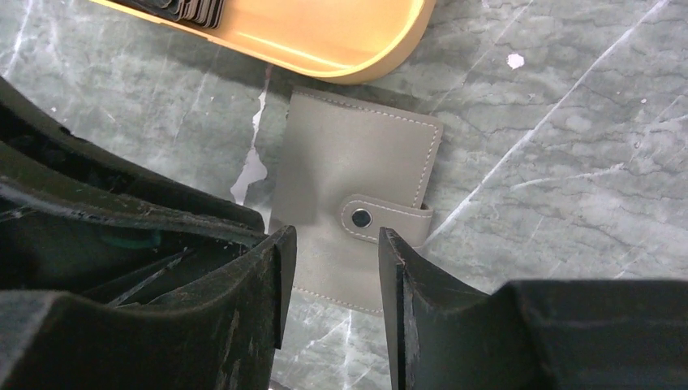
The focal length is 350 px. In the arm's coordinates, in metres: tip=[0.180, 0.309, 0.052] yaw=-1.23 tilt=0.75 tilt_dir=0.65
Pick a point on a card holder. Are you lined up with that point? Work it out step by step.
Card holder: at (359, 146)
Where the gripper would land if lowered straight down: (351, 224)
Error right in the image ≈ 0.003 m
Error up in the image ≈ 0.037 m
Image right, in the arm's axes = (cos(yaw), sin(yaw)) = (cos(-1.23), sin(-1.23)) = (0.334, -0.942)
Image up, in the arm's axes = (-sin(yaw), cos(yaw)) = (0.942, 0.334)
Move = error right × image right + error up × image up = 0.003 × (0.334, -0.942) + 0.037 × (0.942, 0.334) = (0.036, 0.010) m
Goal = tip + move = (0.180, 0.309) + (0.036, 0.010) = (0.216, 0.319) m
Length of the move = √(0.036² + 0.010²) = 0.037 m
Lined up (within 0.02 m)? 0.037 ≥ 0.02, so no
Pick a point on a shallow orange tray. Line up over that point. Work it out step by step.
Shallow orange tray: at (340, 41)
Where the gripper would land if lowered straight down: (351, 224)
Error right in the image ≈ -0.010 m
Error up in the image ≈ 0.088 m
Image right, in the arm's axes = (cos(yaw), sin(yaw)) = (cos(-1.23), sin(-1.23)) = (0.334, -0.942)
Image up, in the arm's axes = (-sin(yaw), cos(yaw)) = (0.942, 0.334)
Move = error right × image right + error up × image up = -0.010 × (0.334, -0.942) + 0.088 × (0.942, 0.334) = (0.080, 0.039) m
Goal = tip + move = (0.180, 0.309) + (0.080, 0.039) = (0.260, 0.348) m
Length of the move = √(0.080² + 0.039²) = 0.089 m
Lined up before the move (within 0.02 m)? 0.089 ≥ 0.02, so no
